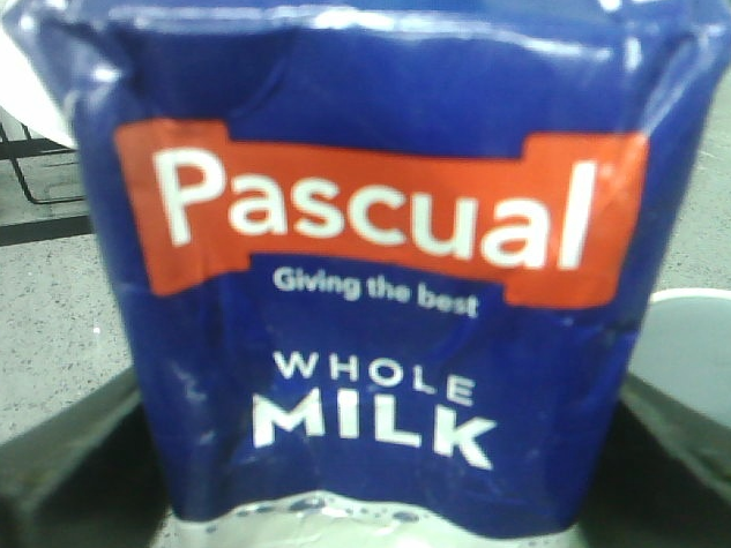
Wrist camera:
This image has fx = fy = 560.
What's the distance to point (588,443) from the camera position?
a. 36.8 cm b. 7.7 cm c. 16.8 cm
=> b.
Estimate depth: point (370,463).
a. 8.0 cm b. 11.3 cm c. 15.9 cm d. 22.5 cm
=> a.
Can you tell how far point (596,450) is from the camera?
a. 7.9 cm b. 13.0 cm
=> a.
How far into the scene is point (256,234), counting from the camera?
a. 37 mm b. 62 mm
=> b.
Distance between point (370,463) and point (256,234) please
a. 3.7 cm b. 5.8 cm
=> a.
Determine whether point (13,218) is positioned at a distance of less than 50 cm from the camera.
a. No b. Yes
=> b.
